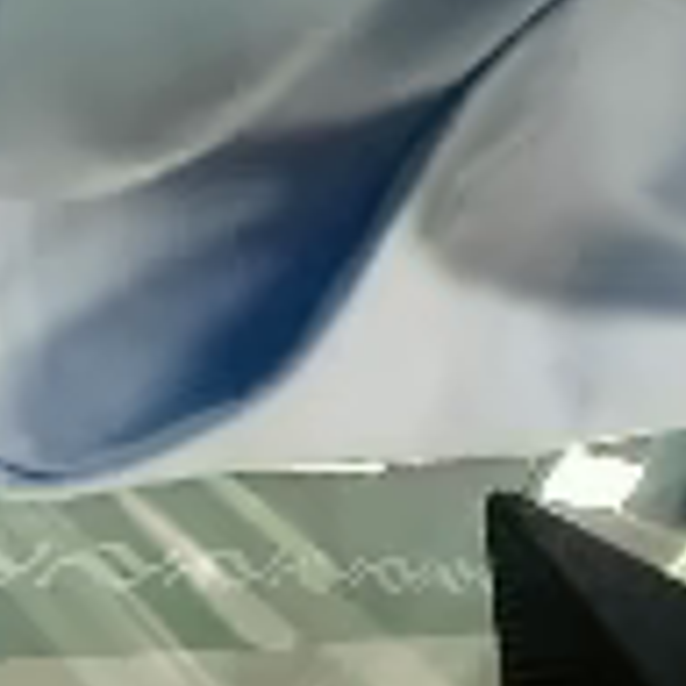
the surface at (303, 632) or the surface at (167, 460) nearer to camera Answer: surface at (167, 460)
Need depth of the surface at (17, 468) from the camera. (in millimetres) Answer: 195
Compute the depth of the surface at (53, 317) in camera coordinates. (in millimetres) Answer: 197
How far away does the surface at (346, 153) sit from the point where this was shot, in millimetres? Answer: 220
